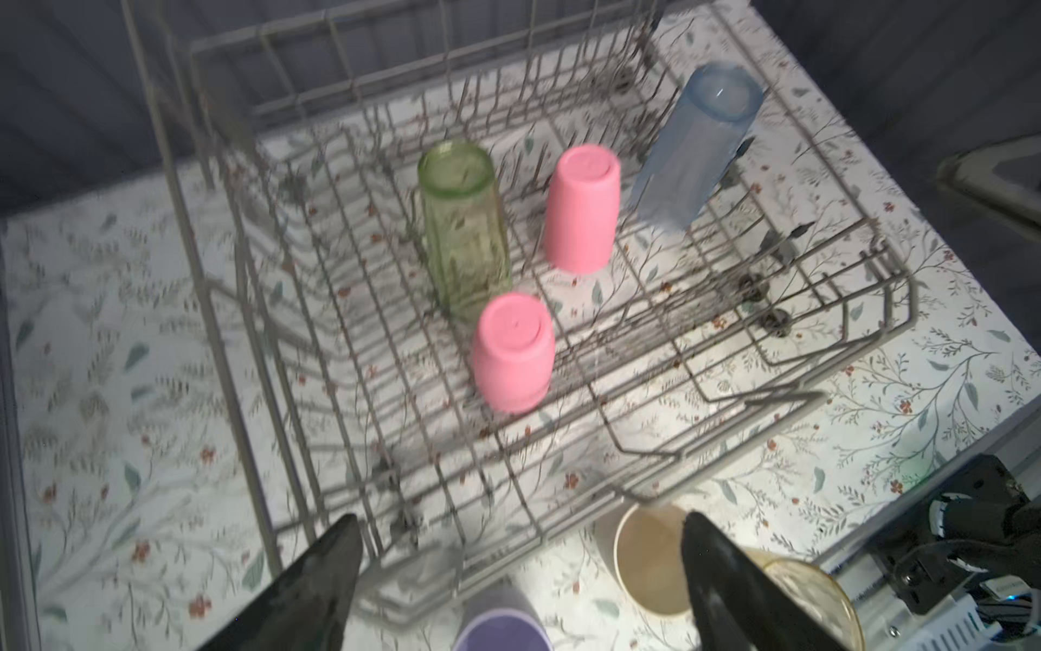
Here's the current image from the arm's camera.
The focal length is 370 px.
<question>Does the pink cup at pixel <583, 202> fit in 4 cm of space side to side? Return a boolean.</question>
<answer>False</answer>
